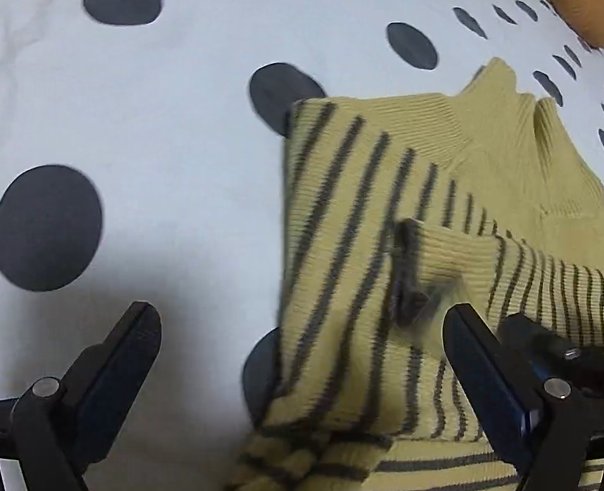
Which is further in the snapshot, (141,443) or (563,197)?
(563,197)

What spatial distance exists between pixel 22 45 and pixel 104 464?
230 millimetres

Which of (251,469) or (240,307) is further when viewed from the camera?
(240,307)

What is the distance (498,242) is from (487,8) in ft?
1.521

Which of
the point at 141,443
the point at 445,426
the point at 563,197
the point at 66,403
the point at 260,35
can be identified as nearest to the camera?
the point at 66,403

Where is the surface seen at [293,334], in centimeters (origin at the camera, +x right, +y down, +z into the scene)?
(-0.4, 4.0, 17.2)

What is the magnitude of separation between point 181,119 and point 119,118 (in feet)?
0.113

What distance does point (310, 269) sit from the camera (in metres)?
0.182

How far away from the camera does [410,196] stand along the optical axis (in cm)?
21.1

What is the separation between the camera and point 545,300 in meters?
0.232

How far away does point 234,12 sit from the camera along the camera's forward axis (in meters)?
0.246

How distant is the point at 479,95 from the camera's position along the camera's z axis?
31.7 centimetres

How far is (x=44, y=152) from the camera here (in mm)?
157

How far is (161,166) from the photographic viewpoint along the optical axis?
0.181 meters

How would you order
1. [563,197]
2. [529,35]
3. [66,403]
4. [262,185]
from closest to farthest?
[66,403], [262,185], [563,197], [529,35]

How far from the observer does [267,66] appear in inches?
9.27

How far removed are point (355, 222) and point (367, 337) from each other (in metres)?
0.058

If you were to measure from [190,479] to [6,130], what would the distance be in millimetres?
187

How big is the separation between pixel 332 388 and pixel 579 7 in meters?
1.051

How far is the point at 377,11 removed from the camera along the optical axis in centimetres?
32.3

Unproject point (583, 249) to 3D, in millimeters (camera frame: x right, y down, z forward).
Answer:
(263, 13, 296)

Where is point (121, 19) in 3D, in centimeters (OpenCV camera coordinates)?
(-12.0, -14.5, 20.4)

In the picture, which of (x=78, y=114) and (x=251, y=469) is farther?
(x=78, y=114)
